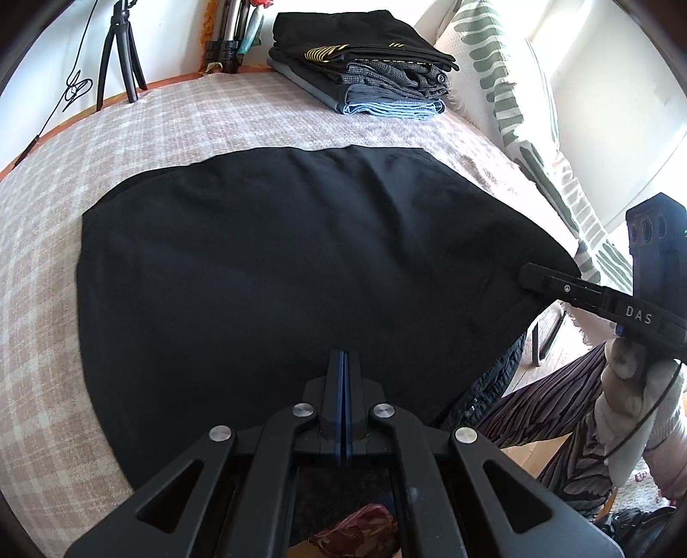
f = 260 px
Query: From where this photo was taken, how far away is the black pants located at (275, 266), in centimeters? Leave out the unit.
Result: 15.1
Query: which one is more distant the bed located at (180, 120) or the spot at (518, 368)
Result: spot at (518, 368)
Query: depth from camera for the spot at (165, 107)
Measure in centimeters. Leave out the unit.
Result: 23.5
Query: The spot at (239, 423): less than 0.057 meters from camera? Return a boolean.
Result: False
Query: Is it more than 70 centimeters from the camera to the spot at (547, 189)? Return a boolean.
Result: False
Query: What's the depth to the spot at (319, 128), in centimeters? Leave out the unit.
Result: 27.0
